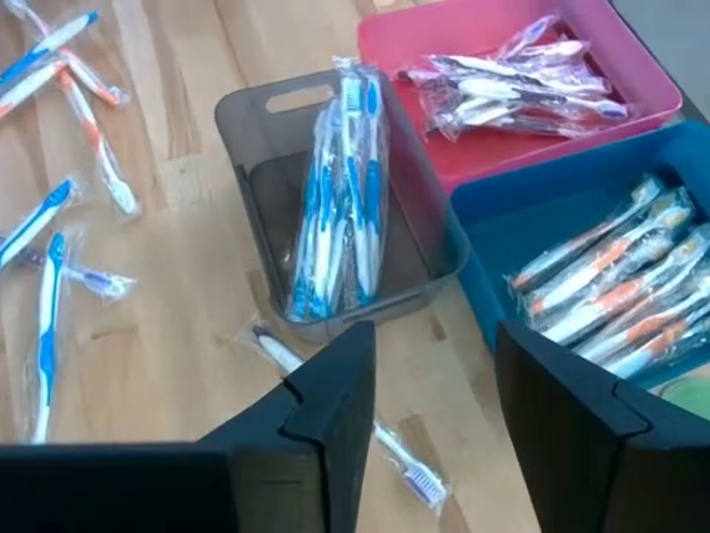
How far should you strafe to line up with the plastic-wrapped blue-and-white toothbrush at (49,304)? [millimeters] Left: 272 millimetres.
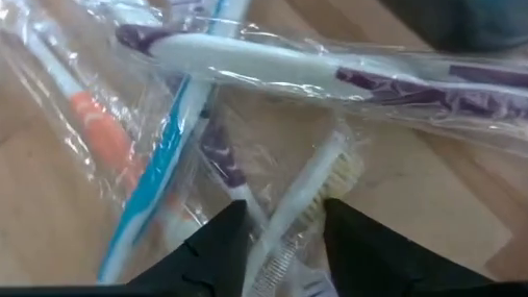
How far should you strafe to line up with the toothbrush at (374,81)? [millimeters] Right: 20 millimetres.
